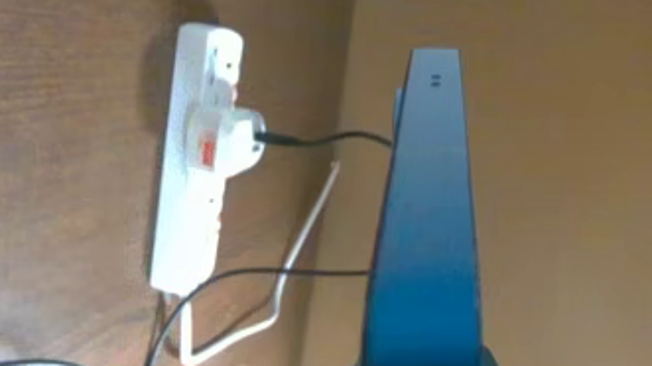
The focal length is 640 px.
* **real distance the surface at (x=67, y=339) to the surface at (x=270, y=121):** 298mm
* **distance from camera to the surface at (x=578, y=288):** 811mm
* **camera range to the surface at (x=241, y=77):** 592mm
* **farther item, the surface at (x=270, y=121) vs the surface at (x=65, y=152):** the surface at (x=270, y=121)
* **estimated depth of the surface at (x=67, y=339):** 449mm
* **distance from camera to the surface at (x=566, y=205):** 799mm
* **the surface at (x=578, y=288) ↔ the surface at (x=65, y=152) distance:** 650mm
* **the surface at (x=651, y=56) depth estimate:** 735mm
